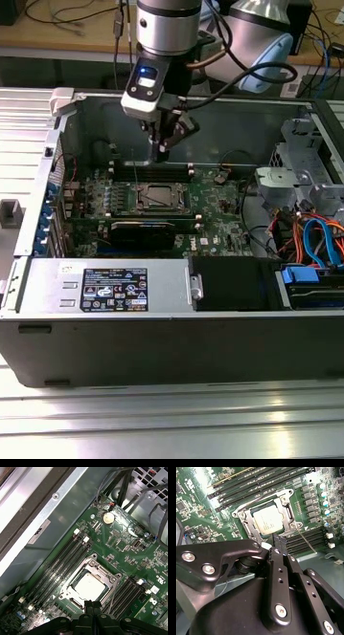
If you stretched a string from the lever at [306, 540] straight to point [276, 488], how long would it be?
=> I'd say 10.2 centimetres.
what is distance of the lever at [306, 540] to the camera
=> Maybe 24.7 centimetres.
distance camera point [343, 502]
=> Roughly 21.4 centimetres from the viewpoint.
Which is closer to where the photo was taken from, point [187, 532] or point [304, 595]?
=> Point [304, 595] is closer to the camera.
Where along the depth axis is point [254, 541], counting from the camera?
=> I'd estimate 11.9 centimetres.
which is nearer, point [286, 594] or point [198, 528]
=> point [286, 594]
